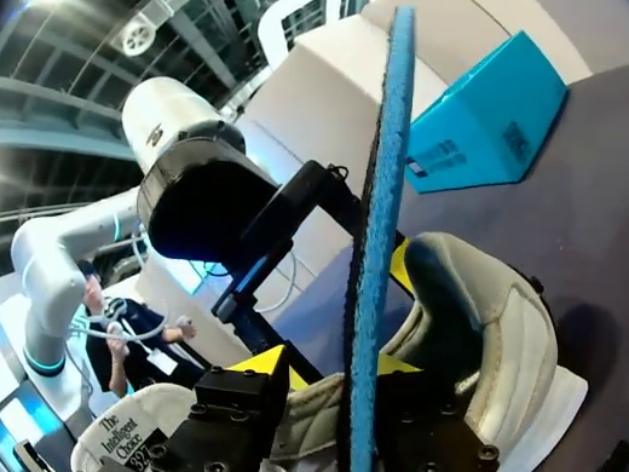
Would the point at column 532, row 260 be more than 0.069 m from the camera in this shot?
Yes.
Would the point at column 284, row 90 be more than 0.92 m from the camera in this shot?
Yes.
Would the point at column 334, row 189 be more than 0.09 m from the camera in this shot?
Yes.
